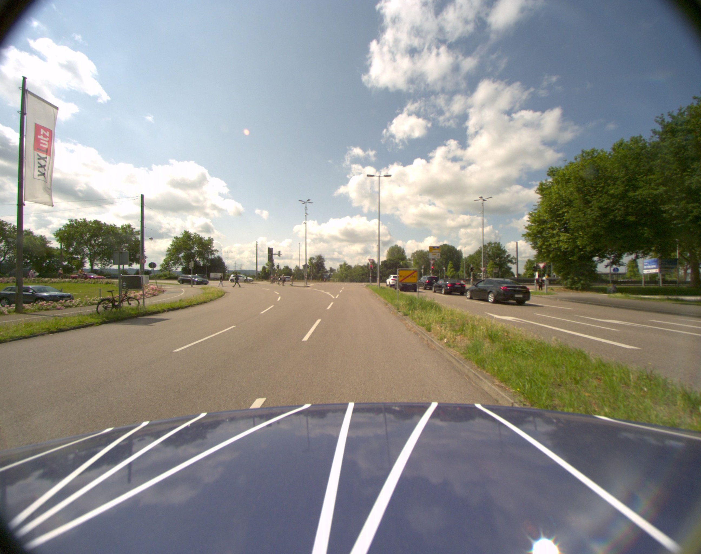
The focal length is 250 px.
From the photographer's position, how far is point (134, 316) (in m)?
11.0

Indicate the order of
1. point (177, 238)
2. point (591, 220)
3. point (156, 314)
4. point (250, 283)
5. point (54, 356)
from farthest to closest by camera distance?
point (177, 238) → point (250, 283) → point (591, 220) → point (156, 314) → point (54, 356)

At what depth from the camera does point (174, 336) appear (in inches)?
302

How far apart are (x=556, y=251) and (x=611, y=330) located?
30.0 meters

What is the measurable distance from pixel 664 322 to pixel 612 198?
32.7 ft

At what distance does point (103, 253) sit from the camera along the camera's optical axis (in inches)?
2809

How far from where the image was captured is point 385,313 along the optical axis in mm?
11030

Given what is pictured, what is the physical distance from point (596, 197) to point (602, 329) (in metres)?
14.1

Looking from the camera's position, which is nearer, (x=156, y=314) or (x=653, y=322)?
(x=653, y=322)

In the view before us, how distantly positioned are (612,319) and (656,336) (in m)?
3.49

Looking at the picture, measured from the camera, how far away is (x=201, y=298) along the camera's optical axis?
16.7 metres

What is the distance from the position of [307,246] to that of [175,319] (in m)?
32.4

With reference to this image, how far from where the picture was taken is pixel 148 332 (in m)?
8.38

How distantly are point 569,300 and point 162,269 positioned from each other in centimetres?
8953

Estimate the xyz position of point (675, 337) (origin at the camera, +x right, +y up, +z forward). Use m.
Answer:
(8.78, -1.57, 6.68)

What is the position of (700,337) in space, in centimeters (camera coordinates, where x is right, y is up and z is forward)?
(983, -161, 695)

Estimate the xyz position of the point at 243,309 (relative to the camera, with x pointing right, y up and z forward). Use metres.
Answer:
(-6.09, -1.66, 13.89)

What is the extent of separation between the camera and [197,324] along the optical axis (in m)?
9.64

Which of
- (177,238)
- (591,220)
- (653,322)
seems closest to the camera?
(653,322)

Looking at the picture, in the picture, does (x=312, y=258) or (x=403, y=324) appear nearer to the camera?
(x=403, y=324)

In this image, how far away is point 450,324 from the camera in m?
7.17

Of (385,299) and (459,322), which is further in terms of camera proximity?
(385,299)

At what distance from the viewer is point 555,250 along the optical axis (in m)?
30.8
